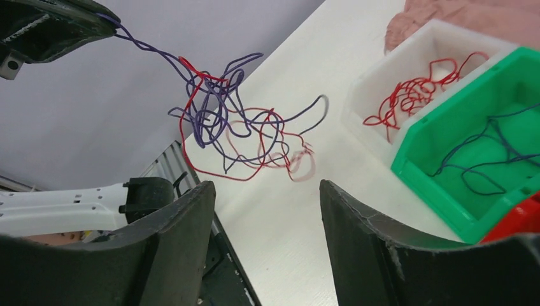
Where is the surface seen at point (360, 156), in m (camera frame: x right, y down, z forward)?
(0.139, 0.004, 0.416)

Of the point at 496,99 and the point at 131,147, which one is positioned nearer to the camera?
the point at 496,99

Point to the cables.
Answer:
(223, 121)

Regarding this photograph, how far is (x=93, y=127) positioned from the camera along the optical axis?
65.0 centimetres

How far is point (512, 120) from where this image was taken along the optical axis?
32.2 cm

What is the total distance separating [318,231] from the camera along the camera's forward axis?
0.39 meters

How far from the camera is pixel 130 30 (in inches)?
23.17

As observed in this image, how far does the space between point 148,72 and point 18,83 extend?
0.805 feet

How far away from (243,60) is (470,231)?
632 mm

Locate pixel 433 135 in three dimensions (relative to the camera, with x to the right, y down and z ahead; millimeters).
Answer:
(191, -21, 316)

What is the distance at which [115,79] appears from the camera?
0.62 meters

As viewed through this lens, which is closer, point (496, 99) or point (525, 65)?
point (525, 65)

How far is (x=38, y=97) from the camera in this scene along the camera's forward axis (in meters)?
0.57

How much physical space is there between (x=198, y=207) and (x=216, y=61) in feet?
2.15

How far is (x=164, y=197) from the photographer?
1.440 ft

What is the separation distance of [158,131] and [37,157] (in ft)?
0.88

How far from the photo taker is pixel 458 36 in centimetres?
34.7

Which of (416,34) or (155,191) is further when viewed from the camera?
(155,191)
